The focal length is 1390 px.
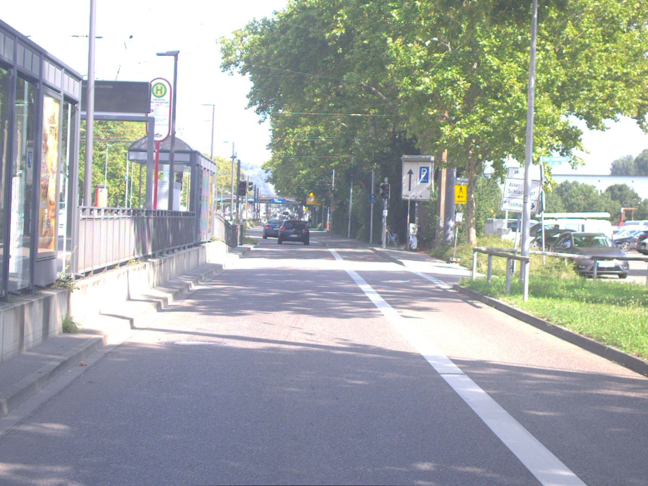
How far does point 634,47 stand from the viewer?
49957mm

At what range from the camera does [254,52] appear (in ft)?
213

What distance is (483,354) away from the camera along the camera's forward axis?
49.0 ft

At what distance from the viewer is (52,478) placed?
25.6ft

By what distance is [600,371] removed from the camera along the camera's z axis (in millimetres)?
13429

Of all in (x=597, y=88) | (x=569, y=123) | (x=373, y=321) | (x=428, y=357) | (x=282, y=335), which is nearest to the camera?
(x=428, y=357)

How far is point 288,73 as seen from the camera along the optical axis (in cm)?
6414

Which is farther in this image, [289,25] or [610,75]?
[289,25]

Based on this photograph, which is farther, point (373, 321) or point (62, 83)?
point (373, 321)

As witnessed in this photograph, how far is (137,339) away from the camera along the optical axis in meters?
15.8

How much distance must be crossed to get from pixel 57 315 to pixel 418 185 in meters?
49.4

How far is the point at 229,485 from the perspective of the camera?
761 centimetres

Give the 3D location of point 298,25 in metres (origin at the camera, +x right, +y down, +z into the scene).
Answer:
(-1.15, -9.75, 62.70)

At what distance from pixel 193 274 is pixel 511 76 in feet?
64.1

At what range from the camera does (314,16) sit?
5956 cm

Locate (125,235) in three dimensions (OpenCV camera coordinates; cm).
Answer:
(-302, -12, 2103)

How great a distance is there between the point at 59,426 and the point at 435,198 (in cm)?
5557

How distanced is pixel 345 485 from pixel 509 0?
72.9 feet

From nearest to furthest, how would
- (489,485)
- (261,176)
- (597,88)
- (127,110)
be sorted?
(489,485), (127,110), (597,88), (261,176)

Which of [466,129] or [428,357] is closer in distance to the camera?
[428,357]

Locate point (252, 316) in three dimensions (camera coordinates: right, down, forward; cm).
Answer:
(-102, 103, 1966)

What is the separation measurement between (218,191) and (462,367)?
28.4 metres

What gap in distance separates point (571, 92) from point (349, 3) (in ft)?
41.9
